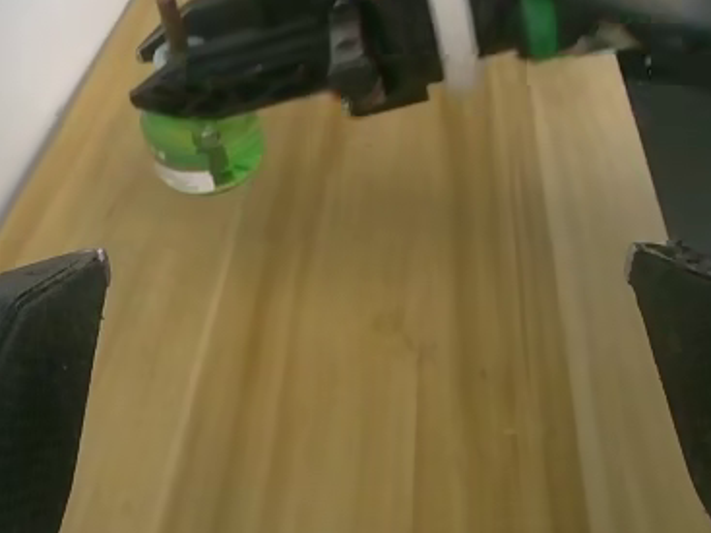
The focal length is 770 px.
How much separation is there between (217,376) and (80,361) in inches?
7.97

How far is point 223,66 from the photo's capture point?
10.02 inches

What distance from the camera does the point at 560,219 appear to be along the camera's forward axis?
13.72 inches

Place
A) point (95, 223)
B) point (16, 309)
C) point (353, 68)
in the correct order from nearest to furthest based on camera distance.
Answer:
point (16, 309)
point (353, 68)
point (95, 223)

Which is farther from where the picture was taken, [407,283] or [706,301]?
[407,283]

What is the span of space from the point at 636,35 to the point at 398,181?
0.142 m

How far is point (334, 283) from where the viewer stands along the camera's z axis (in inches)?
12.54

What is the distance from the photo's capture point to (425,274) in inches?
12.79

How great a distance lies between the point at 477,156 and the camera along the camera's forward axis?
1.221 feet

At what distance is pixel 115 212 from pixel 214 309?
0.069m

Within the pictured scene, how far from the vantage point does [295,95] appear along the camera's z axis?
264 millimetres

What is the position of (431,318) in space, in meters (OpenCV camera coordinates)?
(0.029, 0.020, 0.311)

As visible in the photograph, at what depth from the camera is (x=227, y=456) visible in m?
0.269

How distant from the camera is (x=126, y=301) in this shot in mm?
304

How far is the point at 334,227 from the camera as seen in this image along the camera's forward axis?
33.7cm

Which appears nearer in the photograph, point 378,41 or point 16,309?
point 16,309

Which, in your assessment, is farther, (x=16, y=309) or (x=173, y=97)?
(x=173, y=97)

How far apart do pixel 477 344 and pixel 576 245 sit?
0.072m

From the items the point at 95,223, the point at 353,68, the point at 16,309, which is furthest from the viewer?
the point at 95,223

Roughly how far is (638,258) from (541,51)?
6.04 inches

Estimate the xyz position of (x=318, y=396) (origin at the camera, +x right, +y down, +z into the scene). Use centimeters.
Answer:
(-1.4, 4.7, 28.6)

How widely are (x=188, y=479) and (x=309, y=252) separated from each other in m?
0.107

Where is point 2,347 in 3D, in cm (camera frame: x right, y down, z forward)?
(-3.2, 0.7, 6.9)
